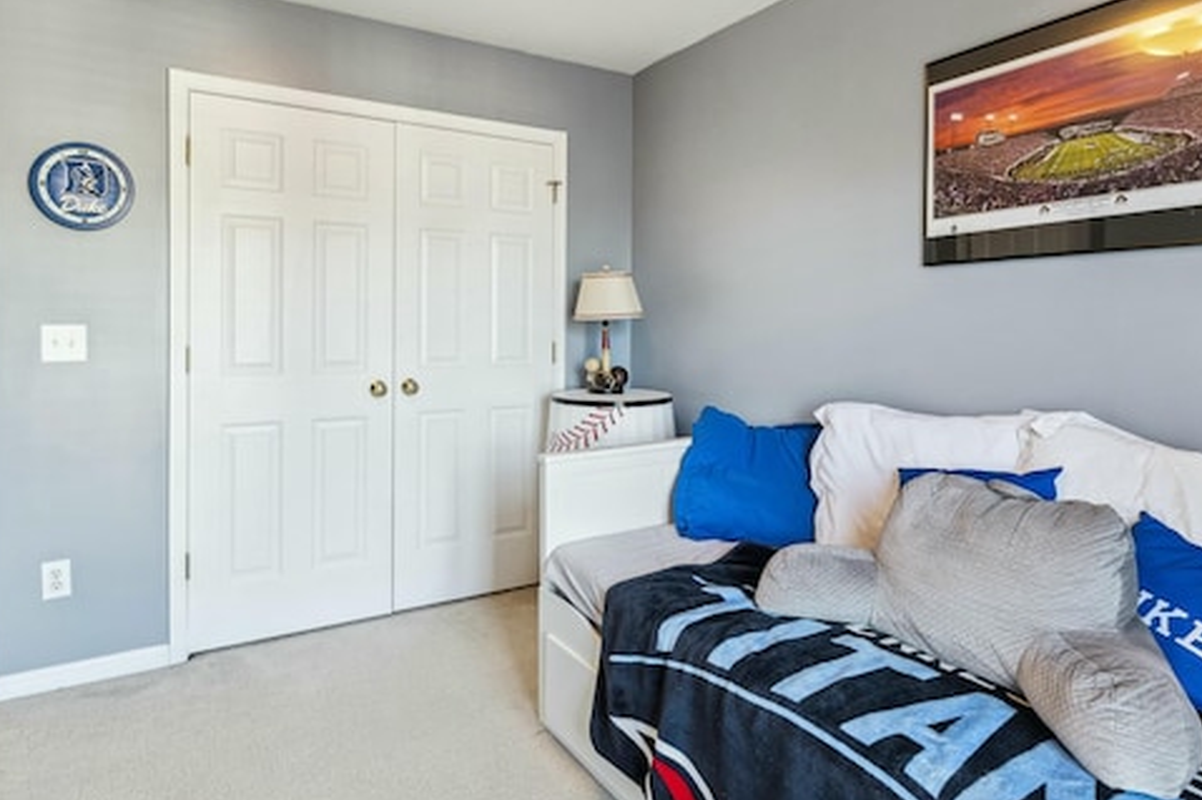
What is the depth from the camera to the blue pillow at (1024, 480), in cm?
156.9
